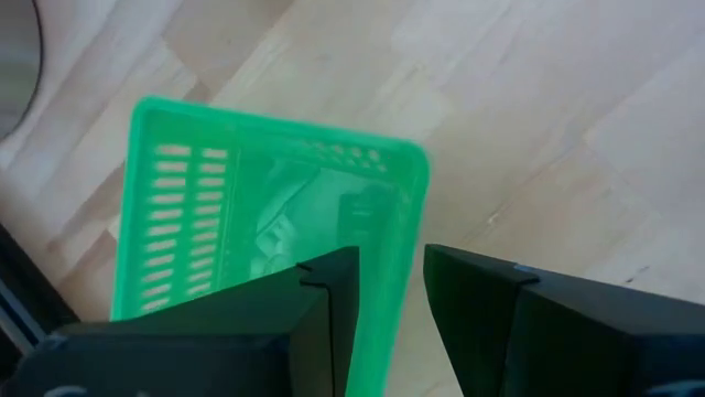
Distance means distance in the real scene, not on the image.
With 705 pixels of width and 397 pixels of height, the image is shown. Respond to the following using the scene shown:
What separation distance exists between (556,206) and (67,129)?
0.276 metres

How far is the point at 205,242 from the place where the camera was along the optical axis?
7.02 inches

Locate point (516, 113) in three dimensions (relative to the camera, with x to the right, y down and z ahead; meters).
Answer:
(0.078, -0.043, 0.172)

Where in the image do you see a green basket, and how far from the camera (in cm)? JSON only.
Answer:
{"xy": [264, 210], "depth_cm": 18.2}

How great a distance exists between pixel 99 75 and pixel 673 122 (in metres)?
0.298

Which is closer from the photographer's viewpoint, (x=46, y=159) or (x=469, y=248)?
(x=469, y=248)

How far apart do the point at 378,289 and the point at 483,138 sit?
0.093m

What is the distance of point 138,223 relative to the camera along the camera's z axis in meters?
0.145

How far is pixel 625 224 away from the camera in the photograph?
169 mm

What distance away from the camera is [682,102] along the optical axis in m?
0.159

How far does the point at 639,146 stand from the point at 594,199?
0.031 meters

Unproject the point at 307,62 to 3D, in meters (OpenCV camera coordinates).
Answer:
(-0.025, -0.073, 0.186)

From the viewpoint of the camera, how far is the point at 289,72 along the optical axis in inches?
7.39

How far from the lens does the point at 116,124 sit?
0.205 m

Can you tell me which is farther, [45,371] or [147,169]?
[147,169]

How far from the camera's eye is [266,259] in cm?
19.0

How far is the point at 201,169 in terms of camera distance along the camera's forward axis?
16.4cm

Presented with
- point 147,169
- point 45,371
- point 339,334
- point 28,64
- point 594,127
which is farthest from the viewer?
point 28,64
